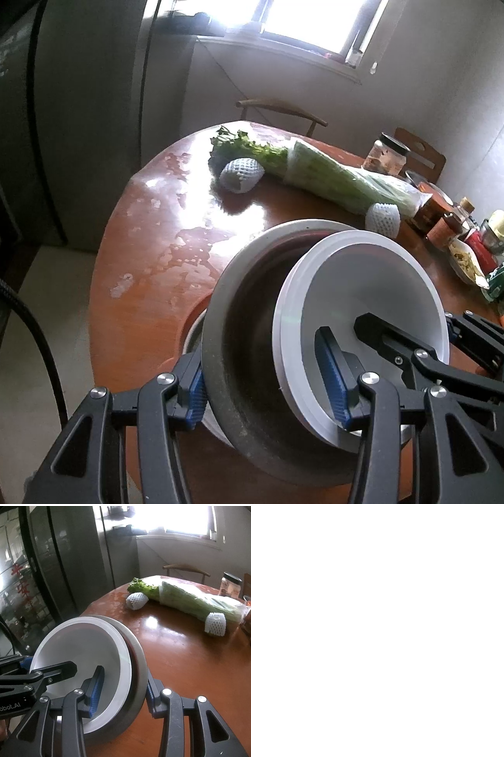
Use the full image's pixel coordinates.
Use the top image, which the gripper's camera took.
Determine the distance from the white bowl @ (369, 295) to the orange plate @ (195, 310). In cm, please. Straight line: 12.9 centimeters.
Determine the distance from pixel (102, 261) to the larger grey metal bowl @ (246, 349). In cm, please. Straight line: 21.2 centimeters.
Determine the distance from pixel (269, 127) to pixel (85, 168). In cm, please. Straight line: 68.5 centimeters.
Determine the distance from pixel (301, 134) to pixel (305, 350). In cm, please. Straight line: 133.7 centimeters.
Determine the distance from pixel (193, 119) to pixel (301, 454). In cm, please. Straight line: 142.1 centimeters.
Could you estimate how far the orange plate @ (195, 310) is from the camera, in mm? Somewhere near 181 millimeters.
